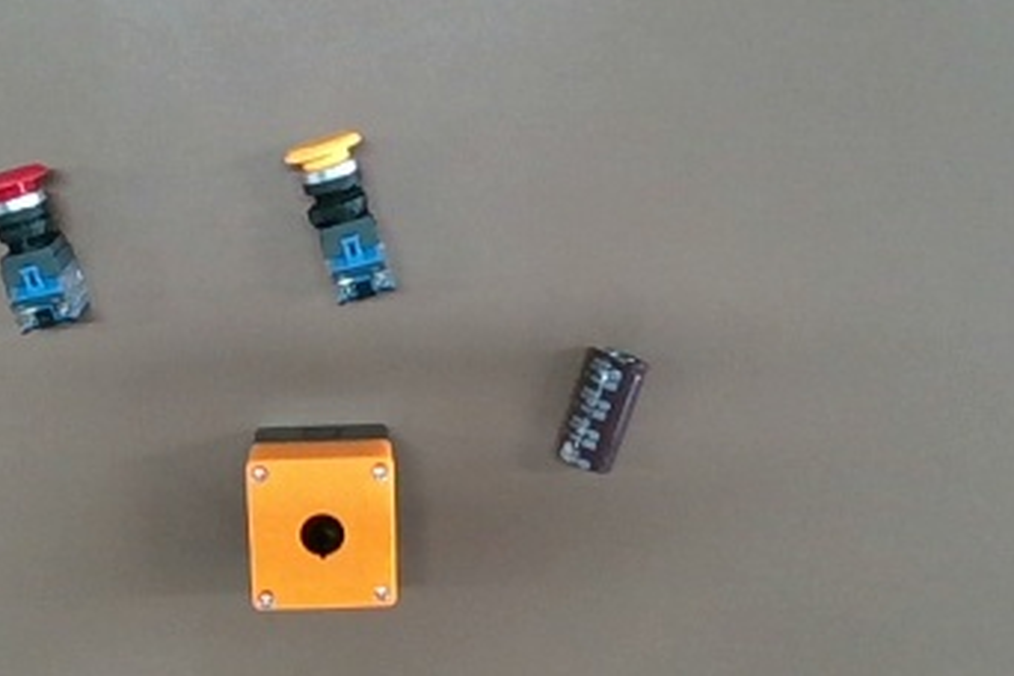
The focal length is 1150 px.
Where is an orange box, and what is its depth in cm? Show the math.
Location: (318, 484)
Edge pixels: (250, 517), (395, 517)
Span in pixels = 395 - 250 = 145 px
Physical span ≈ 7.1 cm
Depth = focal length × physical span / span in pixels = 1150 × 7.1 / 145 = 56.3 cm
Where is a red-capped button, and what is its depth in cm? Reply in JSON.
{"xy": [10, 185], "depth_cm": 55.4}
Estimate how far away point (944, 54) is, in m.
0.58
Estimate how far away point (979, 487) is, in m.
0.63
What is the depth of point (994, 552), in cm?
64.2
